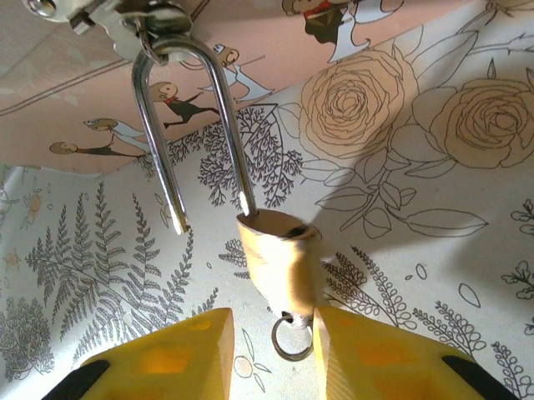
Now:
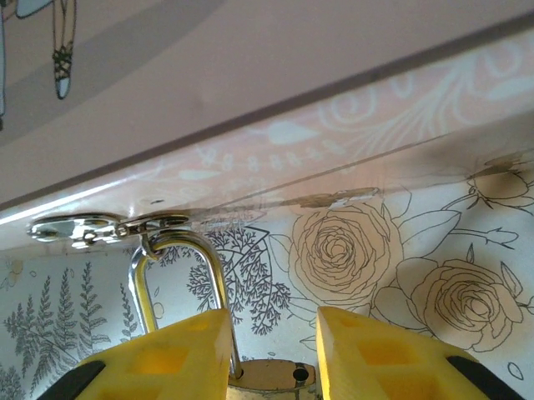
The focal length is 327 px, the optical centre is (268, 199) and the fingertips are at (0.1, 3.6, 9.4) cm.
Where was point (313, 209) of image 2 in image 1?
[321, 69]
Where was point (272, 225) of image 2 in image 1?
[280, 96]
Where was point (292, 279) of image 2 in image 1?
[303, 144]
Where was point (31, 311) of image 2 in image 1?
[50, 242]
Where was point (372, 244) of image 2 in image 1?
[384, 87]
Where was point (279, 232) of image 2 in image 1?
[288, 101]
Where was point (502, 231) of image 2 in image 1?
[526, 36]
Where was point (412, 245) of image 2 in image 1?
[427, 77]
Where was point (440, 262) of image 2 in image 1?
[459, 86]
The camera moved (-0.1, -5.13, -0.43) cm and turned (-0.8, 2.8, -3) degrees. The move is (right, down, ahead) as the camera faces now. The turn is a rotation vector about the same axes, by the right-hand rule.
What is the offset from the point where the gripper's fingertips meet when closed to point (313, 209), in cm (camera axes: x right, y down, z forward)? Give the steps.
In image 1: (321, 69)
Lens distortion: small
With the camera's turn undone = (321, 69) rotated by (0.8, -2.8, 3) degrees = (312, 67)
Parallax in y = 67 − 209 = -142 px
Pixels from centre = 67 − 199 = -132 px
Depth = (focal length × move down − pixels from centre × move ahead) / parallax = (327 × (-5.13) − (-132) × (-0.43)) / (-142) = (-1677.51 − 56.76) / (-142) = -1734.27 / (-142) = 12.2 cm
Right of the camera = (x − centre x) × depth / focal length = (313 − 268) × 12.2 / 327 = 1.7 cm
Down from the camera = (y − centre y) × depth / focal length = (209 − 199) × 12.2 / 327 = 0.4 cm
From the fingertips = (right, down, depth) − fingertips = (1.7, 0.4, 12.2) − (0.1, 3.6, 9.4) = (1.6, -3.2, 2.8) cm
Between the fingers? no
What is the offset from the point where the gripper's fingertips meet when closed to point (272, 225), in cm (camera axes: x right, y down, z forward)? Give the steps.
In image 1: (280, 96)
Lens distortion: small
With the camera's turn undone = (280, 96) rotated by (0.8, -2.8, 3) degrees = (270, 91)
Parallax in y = 91 − 225 = -134 px
Pixels from centre = 91 − 199 = -108 px
Depth = (focal length × move down − pixels from centre × move ahead) / parallax = (327 × (-5.13) − (-108) × (-0.43)) / (-134) = (-1677.51 − 46.44) / (-134) = -1723.95 / (-134) = 12.9 cm
Right of the camera = (x − centre x) × depth / focal length = (272 − 268) × 12.9 / 327 = 0.2 cm
Down from the camera = (y − centre y) × depth / focal length = (225 − 199) × 12.9 / 327 = 1.0 cm
From the fingertips = (right, down, depth) − fingertips = (0.2, 1.0, 12.9) − (0.1, 3.6, 9.4) = (0.1, -2.6, 3.5) cm
Between the fingers? no
